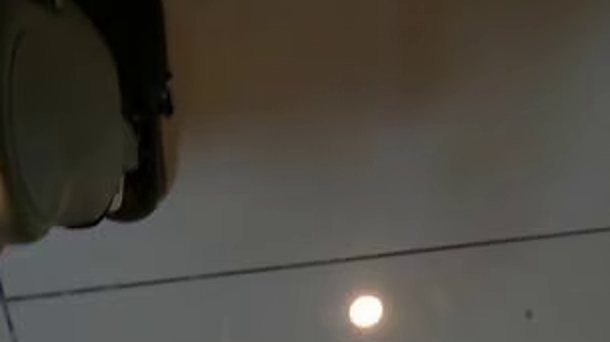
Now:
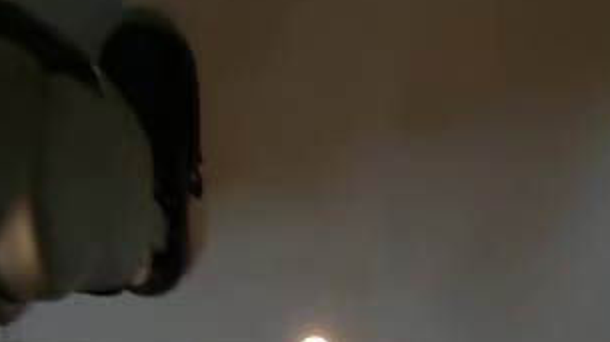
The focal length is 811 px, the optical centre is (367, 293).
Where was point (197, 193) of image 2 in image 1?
[168, 110]
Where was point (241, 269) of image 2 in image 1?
[225, 181]
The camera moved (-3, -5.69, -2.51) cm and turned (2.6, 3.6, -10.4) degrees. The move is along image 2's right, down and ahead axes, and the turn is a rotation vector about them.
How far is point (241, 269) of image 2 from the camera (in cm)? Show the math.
Same point in image 1: (225, 181)
Lens distortion: small
With the camera's turn undone = (225, 181) rotated by (-2.6, -3.6, 10.4) degrees = (193, 188)
Disparity in y = 188 − 269 = -81 px
Pixels from centre = 188 − 293 = -105 px
Depth = (focal length × move down − pixels from centre × move ahead) / disparity = (811 × (-5.69) − (-105) × (-2.51)) / (-81) = (-4614.59 − 263.55) / (-81) = -4878.14 / (-81) = 60.2 cm
